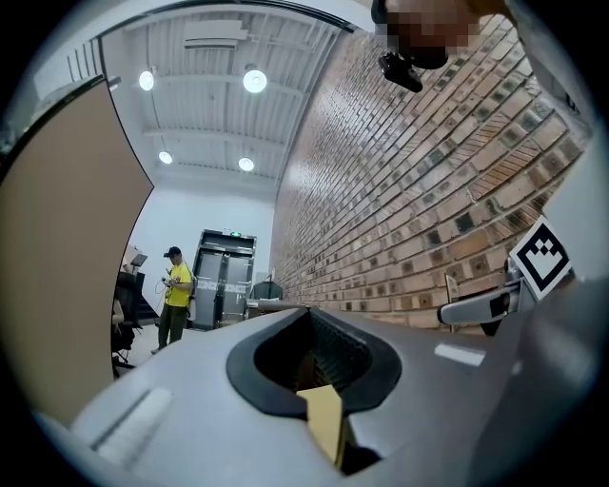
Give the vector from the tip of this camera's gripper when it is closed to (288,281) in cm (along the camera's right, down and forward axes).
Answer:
(-24.2, 50.1, 181.1)

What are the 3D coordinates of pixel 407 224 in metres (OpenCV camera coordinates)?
(0.372, -0.062, 0.459)

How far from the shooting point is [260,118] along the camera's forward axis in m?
3.47

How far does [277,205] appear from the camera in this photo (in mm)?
4606

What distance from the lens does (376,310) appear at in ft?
1.73

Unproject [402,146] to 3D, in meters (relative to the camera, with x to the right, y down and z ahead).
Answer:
(0.414, -0.402, 0.478)

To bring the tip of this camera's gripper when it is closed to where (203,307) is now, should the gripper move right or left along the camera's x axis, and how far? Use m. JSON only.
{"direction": "left", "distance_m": 2.954}

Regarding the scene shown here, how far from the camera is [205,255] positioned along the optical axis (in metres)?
3.93

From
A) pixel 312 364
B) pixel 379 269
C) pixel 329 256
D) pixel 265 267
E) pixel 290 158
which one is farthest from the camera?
pixel 265 267

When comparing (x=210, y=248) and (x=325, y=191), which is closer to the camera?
(x=325, y=191)

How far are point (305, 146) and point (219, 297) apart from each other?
172.60 inches

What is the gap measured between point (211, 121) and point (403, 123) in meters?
5.38

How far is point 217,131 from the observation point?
3.54 metres

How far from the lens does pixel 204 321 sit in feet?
10.68

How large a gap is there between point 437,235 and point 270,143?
5341 millimetres

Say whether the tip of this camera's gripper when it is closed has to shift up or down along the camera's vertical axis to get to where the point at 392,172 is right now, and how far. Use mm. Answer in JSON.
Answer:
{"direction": "up", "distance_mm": 351}

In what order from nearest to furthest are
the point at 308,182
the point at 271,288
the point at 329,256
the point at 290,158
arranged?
the point at 329,256, the point at 308,182, the point at 271,288, the point at 290,158

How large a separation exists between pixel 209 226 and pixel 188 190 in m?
1.78

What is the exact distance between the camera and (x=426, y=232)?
38.5 cm

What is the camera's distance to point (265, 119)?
3515 millimetres

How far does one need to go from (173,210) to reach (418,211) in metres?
6.05

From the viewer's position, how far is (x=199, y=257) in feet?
12.57

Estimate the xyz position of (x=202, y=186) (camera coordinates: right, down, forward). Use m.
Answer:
(-3.885, -2.029, 4.516)

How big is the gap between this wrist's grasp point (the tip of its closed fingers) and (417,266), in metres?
0.46

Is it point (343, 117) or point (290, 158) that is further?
point (290, 158)

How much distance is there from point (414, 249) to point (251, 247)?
4709 mm
